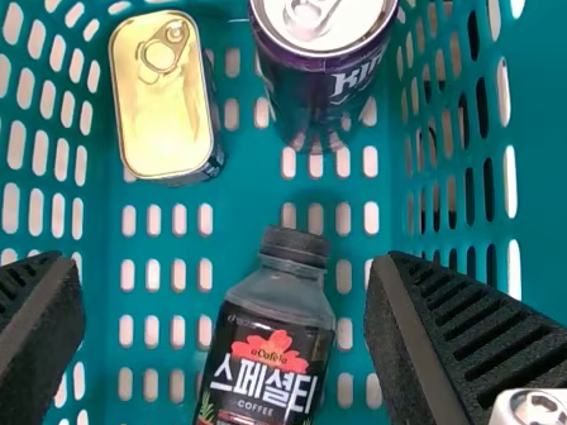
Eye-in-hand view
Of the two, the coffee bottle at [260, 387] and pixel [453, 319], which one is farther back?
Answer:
the coffee bottle at [260, 387]
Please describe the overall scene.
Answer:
A teal plastic basket with slotted openings holds a gold-topped tin, a dark purple beverage can and a dark bottle with a red floral design on its label. Black gripper fingers extend into the view from the left and right sides.
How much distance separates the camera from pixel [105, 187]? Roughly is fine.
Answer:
13 inches
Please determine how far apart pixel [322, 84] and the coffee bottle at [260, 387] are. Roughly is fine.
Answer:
6 inches
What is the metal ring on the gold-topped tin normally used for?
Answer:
Pulling the lid open
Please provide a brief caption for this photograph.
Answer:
Groceries in a teal plastic basket
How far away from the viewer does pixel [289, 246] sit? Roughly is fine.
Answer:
11 inches
